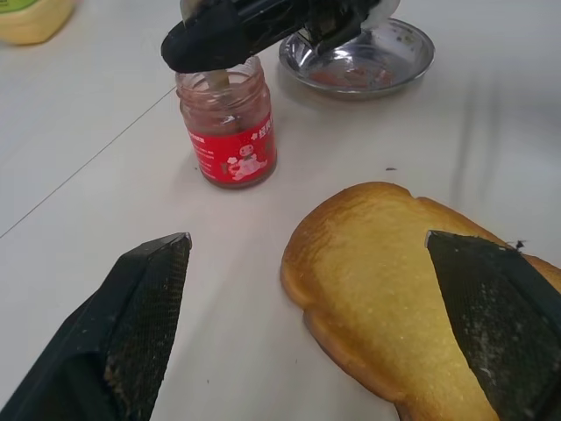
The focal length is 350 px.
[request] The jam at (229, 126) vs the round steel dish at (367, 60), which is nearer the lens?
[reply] the jam
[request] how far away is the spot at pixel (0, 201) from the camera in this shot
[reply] 26.0 centimetres
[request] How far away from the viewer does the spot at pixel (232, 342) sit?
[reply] 18.2 centimetres
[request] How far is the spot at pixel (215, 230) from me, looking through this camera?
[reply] 22.9 centimetres
